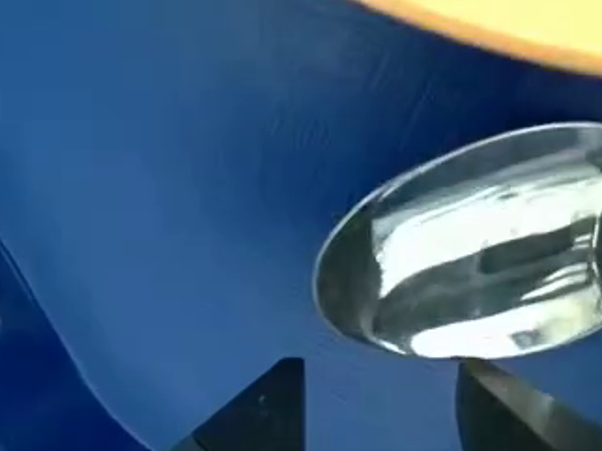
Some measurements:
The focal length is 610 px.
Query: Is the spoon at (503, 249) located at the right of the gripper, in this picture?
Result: yes
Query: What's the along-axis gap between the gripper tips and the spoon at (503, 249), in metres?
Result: 0.016m
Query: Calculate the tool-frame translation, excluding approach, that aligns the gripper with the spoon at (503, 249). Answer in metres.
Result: right 0.022m, then up 0.021m
